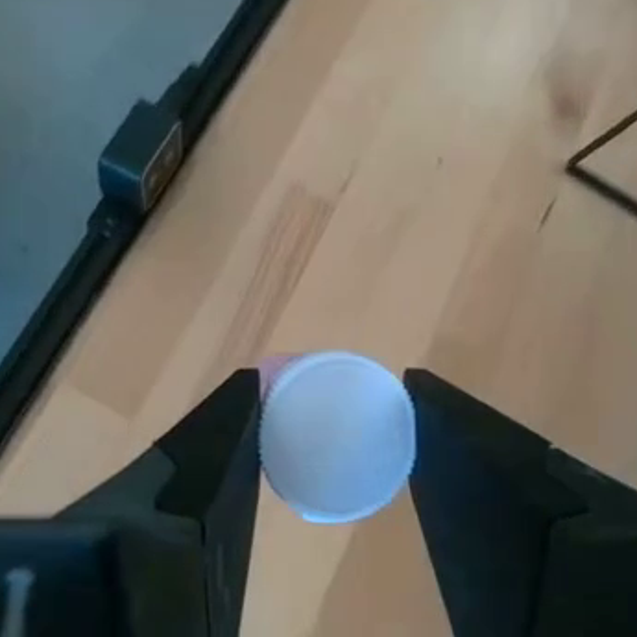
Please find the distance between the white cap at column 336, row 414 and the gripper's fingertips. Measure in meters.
roughly 0.014 m
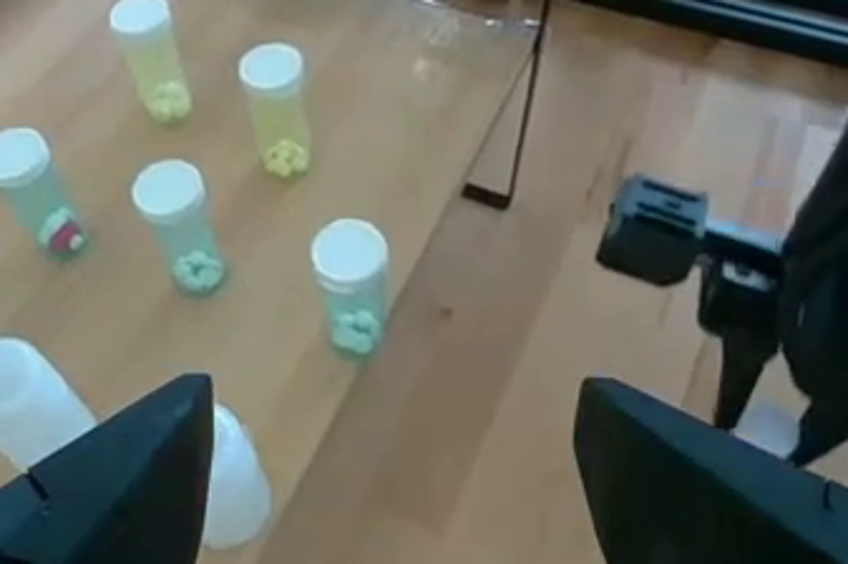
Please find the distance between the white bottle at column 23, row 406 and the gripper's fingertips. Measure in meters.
roughly 0.197 m
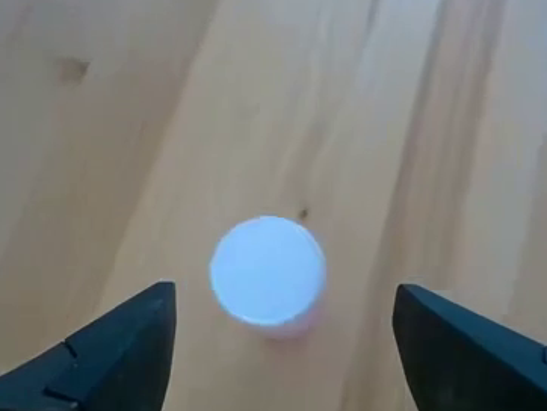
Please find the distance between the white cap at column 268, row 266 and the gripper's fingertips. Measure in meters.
roughly 0.012 m
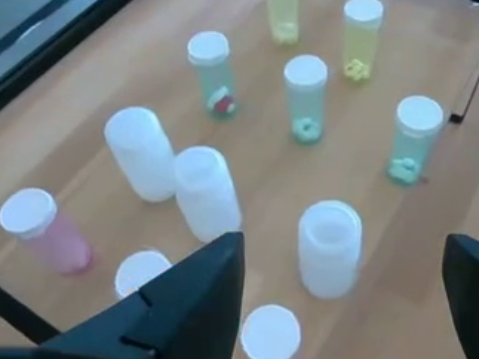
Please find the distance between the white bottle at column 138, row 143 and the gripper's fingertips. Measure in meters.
roughly 0.197 m
